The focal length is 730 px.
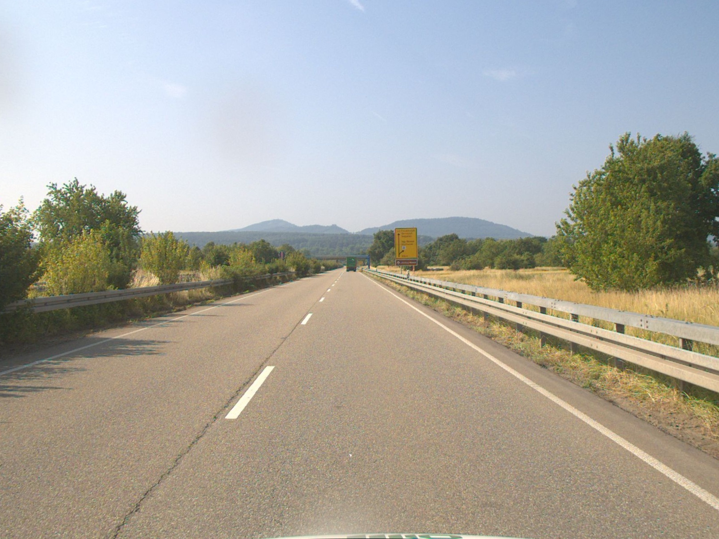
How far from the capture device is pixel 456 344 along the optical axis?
14.1m

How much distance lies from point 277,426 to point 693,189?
51887mm

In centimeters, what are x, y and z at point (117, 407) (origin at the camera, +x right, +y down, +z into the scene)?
(-261, 142, 788)

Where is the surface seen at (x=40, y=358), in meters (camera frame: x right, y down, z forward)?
(-5.19, 1.38, 11.86)

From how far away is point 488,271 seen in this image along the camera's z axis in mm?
73786

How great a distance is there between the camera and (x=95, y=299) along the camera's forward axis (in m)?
19.3

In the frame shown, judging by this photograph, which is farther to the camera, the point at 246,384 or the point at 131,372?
the point at 131,372

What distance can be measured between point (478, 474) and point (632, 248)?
34373 mm

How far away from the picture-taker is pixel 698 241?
52.1 metres

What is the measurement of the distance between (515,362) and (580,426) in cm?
460

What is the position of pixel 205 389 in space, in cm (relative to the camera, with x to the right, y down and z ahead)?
(-190, 141, 896)

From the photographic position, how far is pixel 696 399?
7.78m

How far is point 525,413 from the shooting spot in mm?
7594

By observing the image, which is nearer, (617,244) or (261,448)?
(261,448)

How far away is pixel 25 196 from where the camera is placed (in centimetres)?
1505

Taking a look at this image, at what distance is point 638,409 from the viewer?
818cm

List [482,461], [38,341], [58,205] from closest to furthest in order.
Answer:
1. [482,461]
2. [38,341]
3. [58,205]

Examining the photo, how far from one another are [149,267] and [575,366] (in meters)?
19.8

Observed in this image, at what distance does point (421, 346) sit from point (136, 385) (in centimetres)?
608

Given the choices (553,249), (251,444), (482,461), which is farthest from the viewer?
(553,249)

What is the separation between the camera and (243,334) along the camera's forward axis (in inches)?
632

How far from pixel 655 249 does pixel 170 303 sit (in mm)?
27548

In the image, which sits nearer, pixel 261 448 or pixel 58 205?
pixel 261 448
